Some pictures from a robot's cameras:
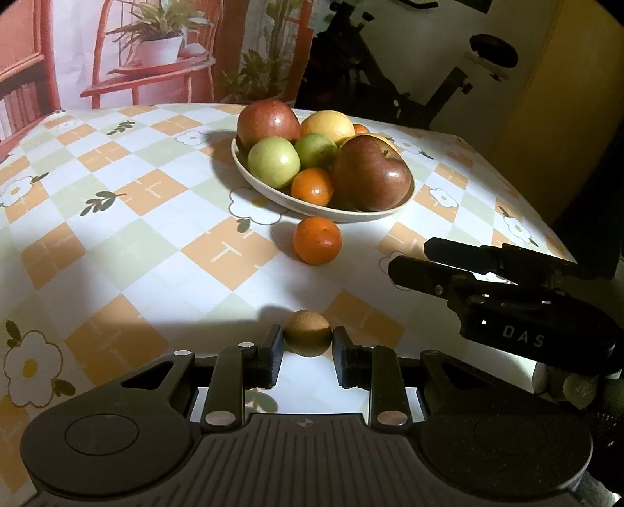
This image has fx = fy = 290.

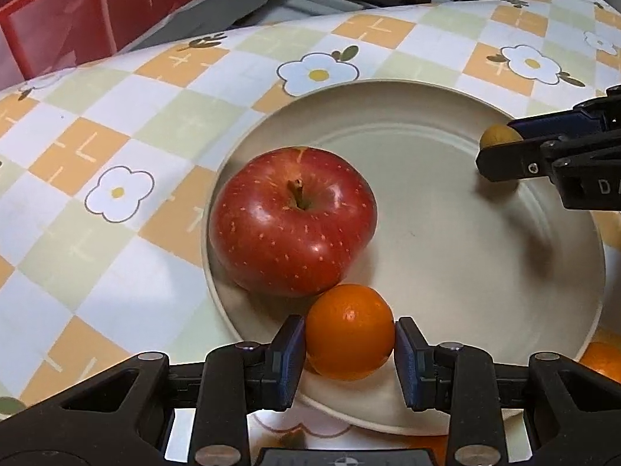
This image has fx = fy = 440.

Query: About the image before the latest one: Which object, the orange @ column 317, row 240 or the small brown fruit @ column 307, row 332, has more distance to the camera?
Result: The orange.
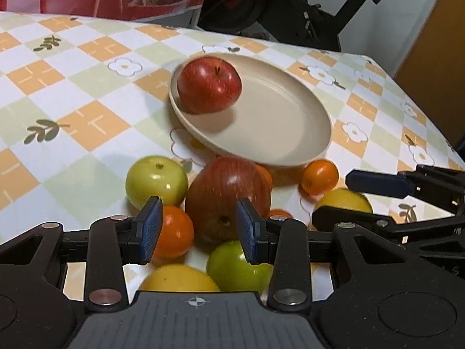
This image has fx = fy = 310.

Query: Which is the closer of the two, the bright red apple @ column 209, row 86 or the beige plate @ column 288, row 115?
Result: The bright red apple.
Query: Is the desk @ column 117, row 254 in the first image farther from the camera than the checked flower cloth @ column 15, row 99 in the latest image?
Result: No.
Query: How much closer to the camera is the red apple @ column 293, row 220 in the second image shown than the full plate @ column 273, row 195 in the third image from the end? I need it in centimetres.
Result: 7.3 centimeters.
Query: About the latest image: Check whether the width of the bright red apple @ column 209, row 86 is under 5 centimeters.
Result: No.
